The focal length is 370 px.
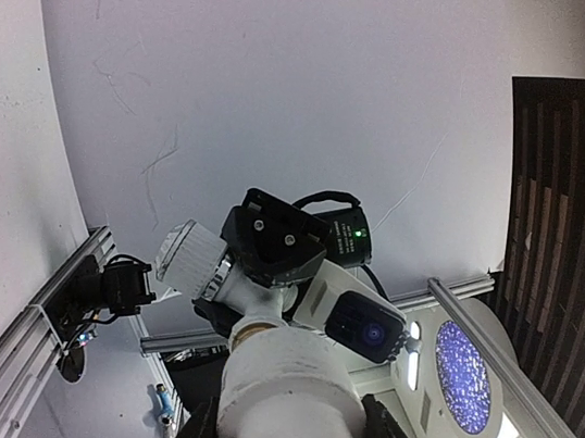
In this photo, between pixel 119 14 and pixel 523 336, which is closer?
pixel 119 14

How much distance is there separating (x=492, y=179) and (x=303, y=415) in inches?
32.62

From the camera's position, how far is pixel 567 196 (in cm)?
166.5

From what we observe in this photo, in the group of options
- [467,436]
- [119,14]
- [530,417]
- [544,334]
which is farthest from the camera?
[467,436]

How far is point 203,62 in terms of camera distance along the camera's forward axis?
0.64m

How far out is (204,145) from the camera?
689 mm

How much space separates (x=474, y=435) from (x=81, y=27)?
144.18 inches

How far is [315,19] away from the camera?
627mm

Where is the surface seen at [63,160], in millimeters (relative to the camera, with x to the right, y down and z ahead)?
(-437, -114, 610)

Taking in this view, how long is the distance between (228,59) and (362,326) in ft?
1.89

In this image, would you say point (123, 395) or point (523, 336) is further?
point (523, 336)

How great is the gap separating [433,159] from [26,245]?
0.76 meters

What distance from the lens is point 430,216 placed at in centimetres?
77.5

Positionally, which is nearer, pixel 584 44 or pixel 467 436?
pixel 584 44

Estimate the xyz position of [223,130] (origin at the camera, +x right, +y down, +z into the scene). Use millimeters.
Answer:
(-131, -168, 684)

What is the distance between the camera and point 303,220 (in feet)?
0.80

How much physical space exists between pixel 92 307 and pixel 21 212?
200 mm

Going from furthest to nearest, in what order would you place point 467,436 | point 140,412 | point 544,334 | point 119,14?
1. point 467,436
2. point 544,334
3. point 140,412
4. point 119,14

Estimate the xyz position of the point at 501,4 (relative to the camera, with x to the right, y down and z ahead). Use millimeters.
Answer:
(443, -458, 611)

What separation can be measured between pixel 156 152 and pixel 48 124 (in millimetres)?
220

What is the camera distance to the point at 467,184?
0.75 meters

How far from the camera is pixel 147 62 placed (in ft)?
2.04

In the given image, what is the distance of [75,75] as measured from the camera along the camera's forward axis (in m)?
0.60
